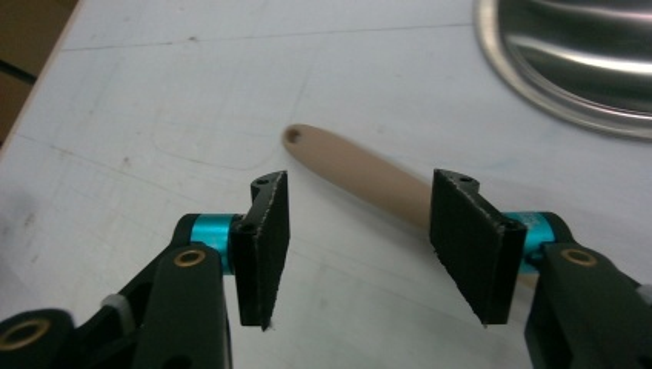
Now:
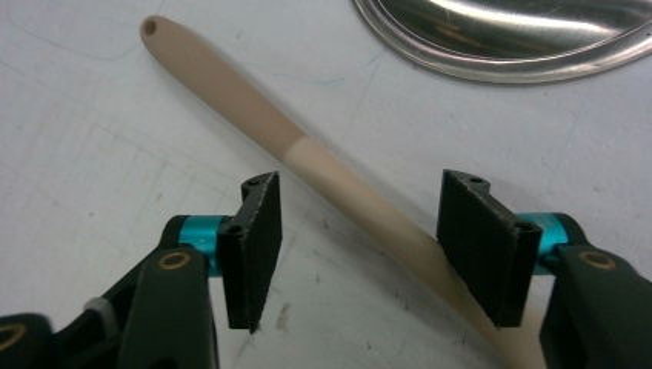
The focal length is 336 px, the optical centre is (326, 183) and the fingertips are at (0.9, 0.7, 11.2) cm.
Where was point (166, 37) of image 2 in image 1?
[312, 142]
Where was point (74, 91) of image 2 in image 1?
[217, 202]
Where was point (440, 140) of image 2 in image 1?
out of view
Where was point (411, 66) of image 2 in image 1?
[598, 136]
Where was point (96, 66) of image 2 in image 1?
[236, 176]
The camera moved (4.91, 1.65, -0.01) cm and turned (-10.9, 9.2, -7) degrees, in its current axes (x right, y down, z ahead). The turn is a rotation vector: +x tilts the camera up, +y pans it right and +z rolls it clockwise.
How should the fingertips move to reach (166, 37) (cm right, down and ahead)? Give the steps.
In image 1: (312, 142)
Lens distortion: small
With the camera's turn undone = (312, 142) rotated by (10.9, -9.2, 7) degrees = (265, 68)
Shift in x = 265 - 166 = 99 px
Pixels from centre = 265 - 326 = -61 px
Depth = (focal length * move right - pixels from centre * move ahead) / shift = (336 * 4.91 - (-61) * (-0.01)) / 99 = (1649.76 - 0.61) / 99 = 1649.15 / 99 = 16.7 cm
Right of the camera = (x - centre x) * depth / focal length = (166 - 326) * 16.7 / 336 = -8.0 cm
Down from the camera = (y - centre y) * depth / focal length = (37 - 183) * 16.7 / 336 = -7.3 cm
From the fingertips = (right, down, depth) - fingertips = (-8.0, -7.3, 16.7) - (0.9, 0.7, 11.2) = (-8.9, -8.0, 5.5) cm
If I closed now, would that point be between the fingertips? no
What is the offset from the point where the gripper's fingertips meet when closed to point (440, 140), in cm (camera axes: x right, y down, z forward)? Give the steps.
In image 1: out of view, so can't triangulate
Depth ≈ 12.4 cm
Right of the camera = (x - centre x) * depth / focal length = (440 - 326) * 12.4 / 336 = 4.2 cm
Down from the camera = (y - centre y) * depth / focal length = (140 - 183) * 12.4 / 336 = -1.6 cm
From the fingertips = (right, down, depth) - fingertips = (4.2, -1.6, 12.4) - (0.9, 0.7, 11.2) = (3.3, -2.3, 1.2) cm
If I closed now, would that point be between the fingertips? no
